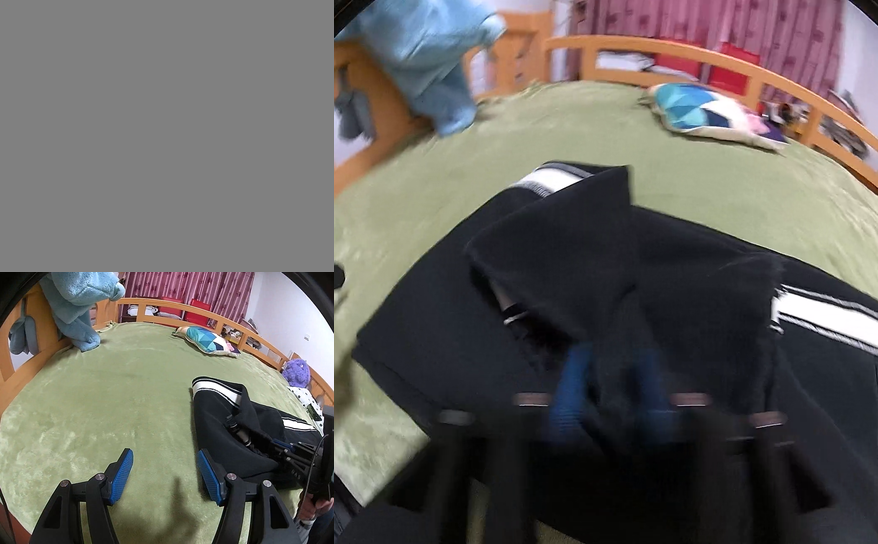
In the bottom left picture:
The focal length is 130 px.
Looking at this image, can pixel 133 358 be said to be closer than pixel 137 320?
Yes

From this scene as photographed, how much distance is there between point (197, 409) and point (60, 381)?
0.337m

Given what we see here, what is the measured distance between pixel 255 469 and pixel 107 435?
22.7cm

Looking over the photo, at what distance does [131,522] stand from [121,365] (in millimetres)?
370

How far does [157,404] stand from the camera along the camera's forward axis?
0.252m

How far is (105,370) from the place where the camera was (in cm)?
31.7

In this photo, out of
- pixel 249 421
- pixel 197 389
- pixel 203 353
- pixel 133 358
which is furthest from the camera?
pixel 203 353

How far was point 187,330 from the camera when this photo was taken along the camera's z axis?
664 mm

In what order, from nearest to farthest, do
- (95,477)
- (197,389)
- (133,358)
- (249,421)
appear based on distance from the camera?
(95,477), (249,421), (197,389), (133,358)

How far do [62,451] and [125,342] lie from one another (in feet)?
1.733

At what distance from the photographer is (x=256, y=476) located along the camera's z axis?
135mm

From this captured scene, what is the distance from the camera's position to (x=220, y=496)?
0.059 m

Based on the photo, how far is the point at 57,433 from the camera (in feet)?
0.506

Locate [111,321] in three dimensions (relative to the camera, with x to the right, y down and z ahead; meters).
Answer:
(-0.430, -0.692, 0.803)

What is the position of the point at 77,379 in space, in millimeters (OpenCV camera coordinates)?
(-227, -78, 268)

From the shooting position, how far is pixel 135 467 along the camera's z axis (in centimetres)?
15.2

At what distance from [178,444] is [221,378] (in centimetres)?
32.9

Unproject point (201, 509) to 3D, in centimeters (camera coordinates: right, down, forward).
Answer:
(4.5, 12.7, 12.3)

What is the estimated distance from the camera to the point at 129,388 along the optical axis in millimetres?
273

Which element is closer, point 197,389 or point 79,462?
point 79,462

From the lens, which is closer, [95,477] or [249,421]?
[95,477]

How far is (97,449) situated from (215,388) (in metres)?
0.245

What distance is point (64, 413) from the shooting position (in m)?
0.185
